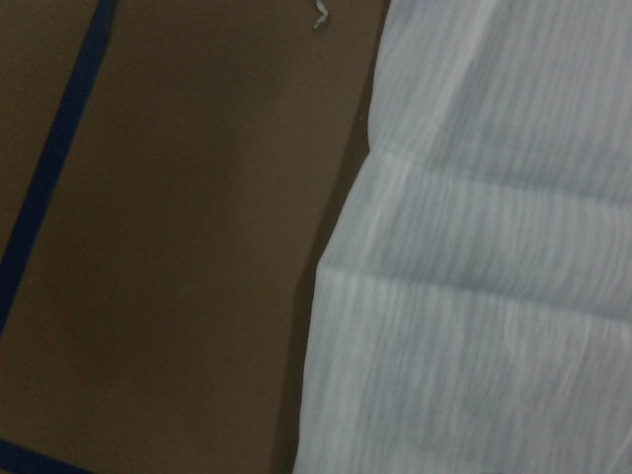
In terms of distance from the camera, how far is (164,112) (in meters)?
0.17

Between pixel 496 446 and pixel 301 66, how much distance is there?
152 millimetres

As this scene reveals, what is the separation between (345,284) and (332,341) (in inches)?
0.78

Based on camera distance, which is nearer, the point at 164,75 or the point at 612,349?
the point at 612,349

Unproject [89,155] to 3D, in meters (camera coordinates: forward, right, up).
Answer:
(0.175, -0.087, 0.032)

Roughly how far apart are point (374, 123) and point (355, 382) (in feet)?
0.30

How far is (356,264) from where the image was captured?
16.1 cm

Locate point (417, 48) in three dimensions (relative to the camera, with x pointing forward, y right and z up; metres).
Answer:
(0.168, 0.037, 0.070)

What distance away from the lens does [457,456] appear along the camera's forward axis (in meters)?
0.15

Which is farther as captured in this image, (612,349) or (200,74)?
(200,74)

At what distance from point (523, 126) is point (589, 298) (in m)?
0.06

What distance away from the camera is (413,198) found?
163 mm

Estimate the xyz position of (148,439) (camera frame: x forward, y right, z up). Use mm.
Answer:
(163, -60, -71)

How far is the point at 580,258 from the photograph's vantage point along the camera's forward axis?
15.8 centimetres

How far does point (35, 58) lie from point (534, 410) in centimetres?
22.7

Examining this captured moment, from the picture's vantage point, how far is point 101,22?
18.0 cm

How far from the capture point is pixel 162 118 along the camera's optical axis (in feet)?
0.57

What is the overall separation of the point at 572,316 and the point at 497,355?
2.9 cm

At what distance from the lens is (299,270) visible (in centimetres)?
16.7

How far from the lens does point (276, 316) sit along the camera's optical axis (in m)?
0.17
